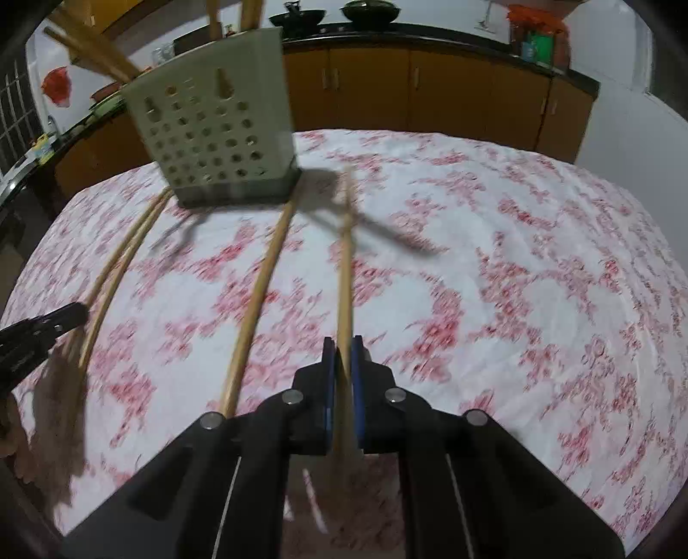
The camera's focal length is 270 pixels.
Pixel (129, 171) appears at a camera distance of 33.0 cm.
From the viewpoint of this photo, pixel (447, 97) is 100.5 cm away.
Seen from the camera, pixel (152, 228) lies at a depth of 21.2 cm.
